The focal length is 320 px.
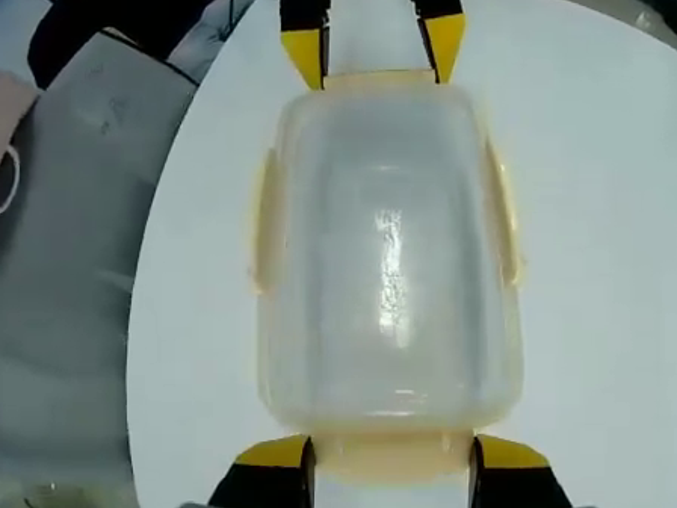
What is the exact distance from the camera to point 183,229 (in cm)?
25.7

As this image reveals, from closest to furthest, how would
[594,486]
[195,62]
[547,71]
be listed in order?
1. [594,486]
2. [547,71]
3. [195,62]

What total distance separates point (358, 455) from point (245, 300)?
0.489 feet

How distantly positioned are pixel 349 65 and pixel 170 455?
0.393 m

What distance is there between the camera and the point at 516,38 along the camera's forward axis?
0.912ft

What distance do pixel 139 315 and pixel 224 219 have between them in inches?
4.53

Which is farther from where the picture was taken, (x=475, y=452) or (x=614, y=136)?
(x=614, y=136)

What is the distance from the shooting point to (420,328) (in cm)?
17.4

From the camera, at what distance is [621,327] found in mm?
160

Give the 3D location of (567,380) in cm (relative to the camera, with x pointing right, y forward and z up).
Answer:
(15.1, 15.9, -8.3)

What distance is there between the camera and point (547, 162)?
21.5cm

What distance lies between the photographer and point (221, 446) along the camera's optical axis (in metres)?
0.190

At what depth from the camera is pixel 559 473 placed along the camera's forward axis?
0.450ft

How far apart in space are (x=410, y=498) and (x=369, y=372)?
3.67 inches

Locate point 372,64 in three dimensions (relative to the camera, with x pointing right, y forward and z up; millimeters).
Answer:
(27, 284, 196)

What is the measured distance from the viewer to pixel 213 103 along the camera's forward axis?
12.27 inches

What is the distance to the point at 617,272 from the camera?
17.4cm

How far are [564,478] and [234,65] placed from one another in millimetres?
522

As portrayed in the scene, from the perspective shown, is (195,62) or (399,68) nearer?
(399,68)

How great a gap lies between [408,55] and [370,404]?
0.322m

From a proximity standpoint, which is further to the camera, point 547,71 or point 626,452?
point 547,71

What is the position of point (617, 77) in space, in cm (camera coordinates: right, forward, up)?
(33.6, 24.0, 24.3)

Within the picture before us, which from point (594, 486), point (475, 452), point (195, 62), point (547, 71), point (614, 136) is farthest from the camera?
point (195, 62)
